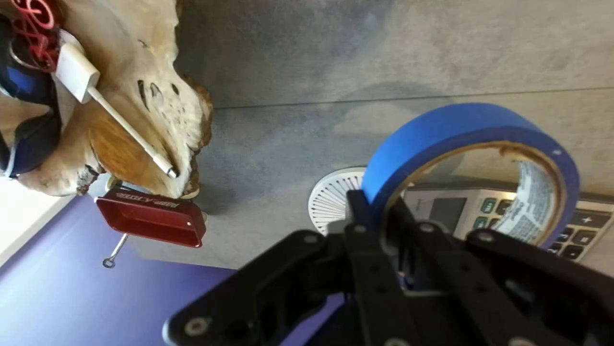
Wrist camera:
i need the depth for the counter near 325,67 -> 224 mm
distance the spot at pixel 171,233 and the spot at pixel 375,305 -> 323 mm
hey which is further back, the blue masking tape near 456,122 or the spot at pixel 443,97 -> The spot at pixel 443,97
